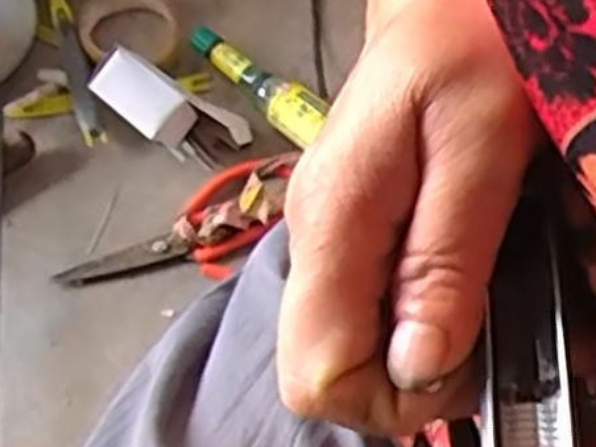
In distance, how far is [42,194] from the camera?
76.7cm

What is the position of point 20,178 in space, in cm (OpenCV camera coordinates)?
(-21.5, -3.5, 76.6)

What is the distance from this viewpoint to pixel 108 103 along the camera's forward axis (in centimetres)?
74.3

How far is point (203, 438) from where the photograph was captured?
12.51 inches

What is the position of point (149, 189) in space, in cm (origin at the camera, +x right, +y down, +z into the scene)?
(-11.5, -2.7, 76.3)

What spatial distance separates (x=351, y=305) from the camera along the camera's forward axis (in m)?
0.212

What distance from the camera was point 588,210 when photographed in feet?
0.728

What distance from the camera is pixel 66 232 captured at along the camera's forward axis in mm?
753

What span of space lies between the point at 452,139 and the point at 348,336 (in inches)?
1.89

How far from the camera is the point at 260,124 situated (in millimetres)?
783

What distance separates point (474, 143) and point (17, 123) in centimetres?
64.0

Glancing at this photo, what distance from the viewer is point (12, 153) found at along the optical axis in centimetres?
76.7

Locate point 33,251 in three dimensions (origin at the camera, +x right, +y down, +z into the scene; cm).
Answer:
(-19.8, 2.1, 74.0)

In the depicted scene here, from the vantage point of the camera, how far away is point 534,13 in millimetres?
190
